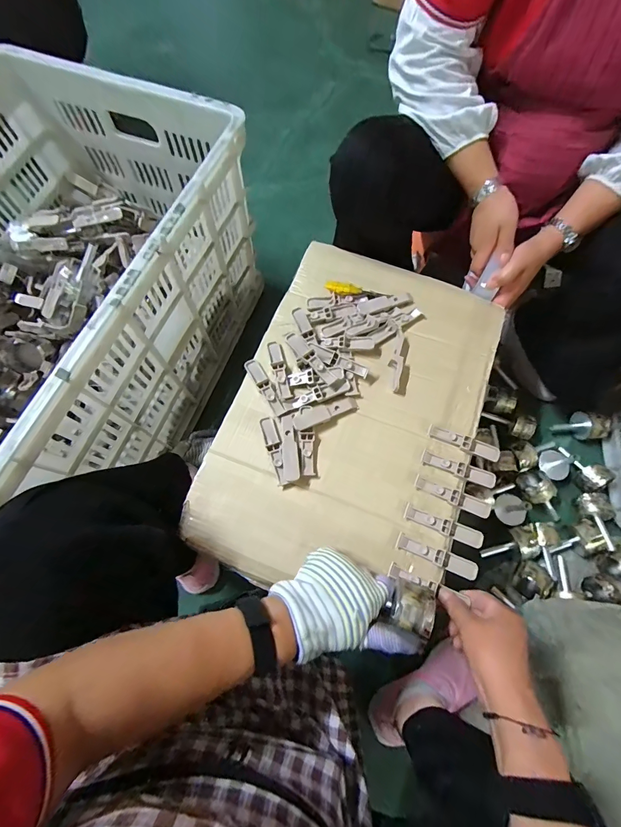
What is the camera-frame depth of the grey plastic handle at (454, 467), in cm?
47.3
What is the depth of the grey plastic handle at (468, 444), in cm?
48.9
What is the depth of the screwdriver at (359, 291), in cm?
55.6
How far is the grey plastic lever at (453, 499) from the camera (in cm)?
45.9
